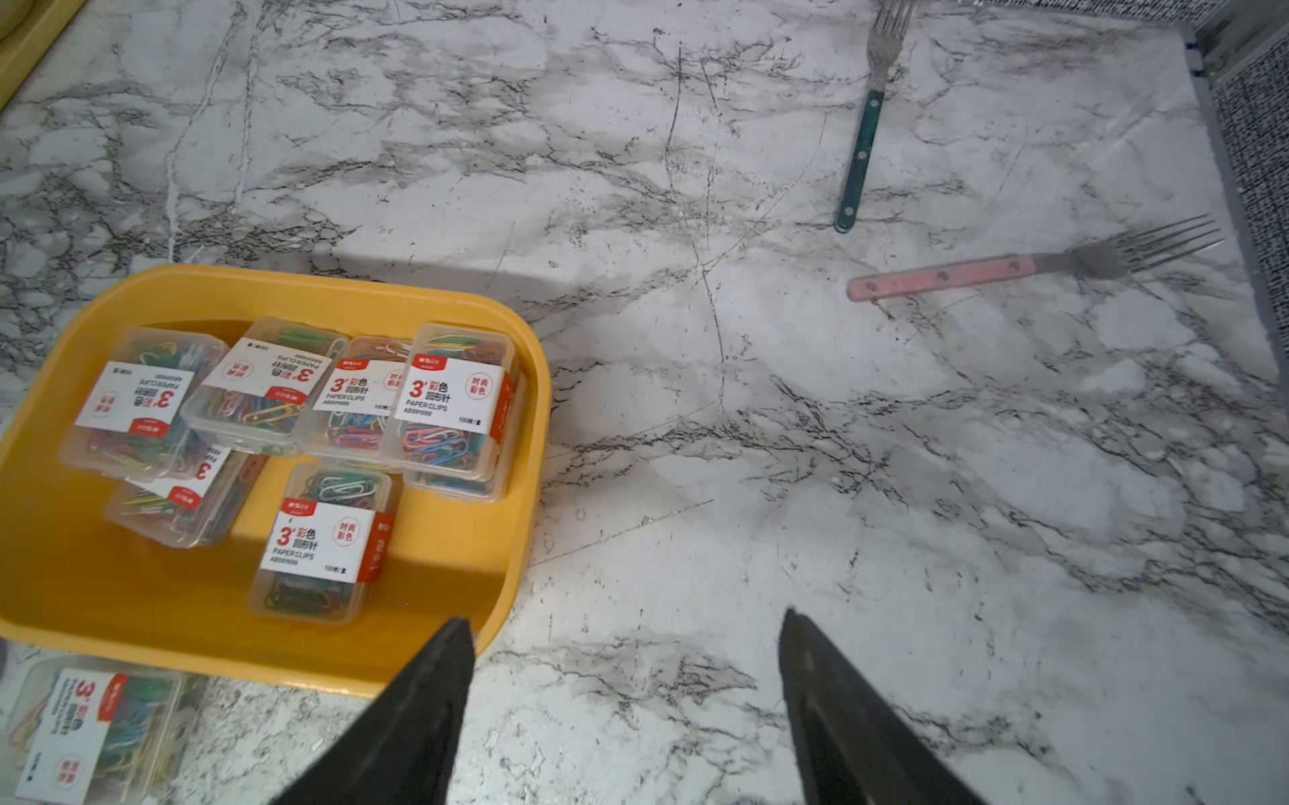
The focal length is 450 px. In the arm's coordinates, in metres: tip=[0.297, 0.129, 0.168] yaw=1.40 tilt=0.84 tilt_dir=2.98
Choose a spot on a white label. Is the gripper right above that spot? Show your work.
White label: pixel (136, 395)
Spot straight below the gripper: (632, 607)
Gap right in the image ≈ -0.249 m
Gap up in the image ≈ 0.092 m
Image right, in the arm's axes = (cos(yaw), sin(yaw)) = (cos(1.40), sin(1.40)) = (0.170, 0.985)
Image up, in the arm's axes = (-sin(yaw), cos(yaw)) = (-0.985, 0.170)
Move = gap right · image right + gap up · image up = -0.249 · (0.170, 0.985) + 0.092 · (-0.985, 0.170) = (-0.133, -0.230) m
Target = tip + move = (0.297, 0.129) + (-0.133, -0.230) = (0.164, -0.101) m
Length of the move = √((-0.133)² + (-0.230)²) = 0.266 m
Lined up (within 0.02 m)? 0.266 ≥ 0.02, so no
